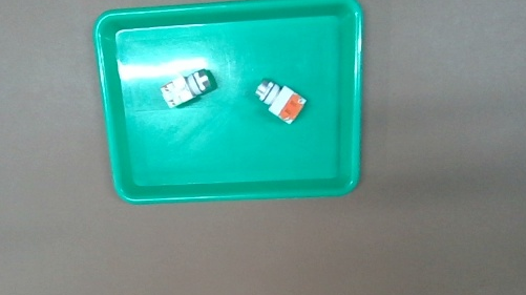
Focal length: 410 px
Edge to edge, how wide is the green tray seen at 226,173? Roughly is fine.
It's about 335 mm across.
